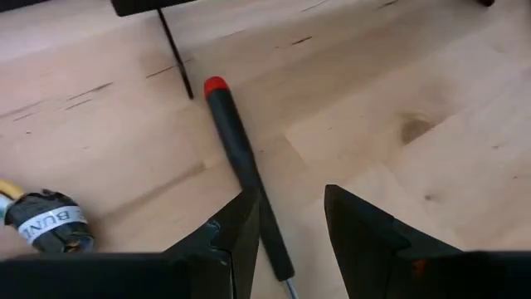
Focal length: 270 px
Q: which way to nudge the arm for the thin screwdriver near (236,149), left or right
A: In this image, the thin screwdriver near (236,149) sits on the gripper's left.
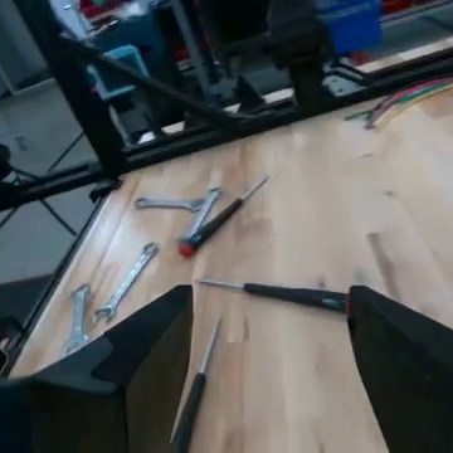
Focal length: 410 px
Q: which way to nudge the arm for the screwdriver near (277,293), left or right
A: In this image, the screwdriver near (277,293) sits on the gripper's right.
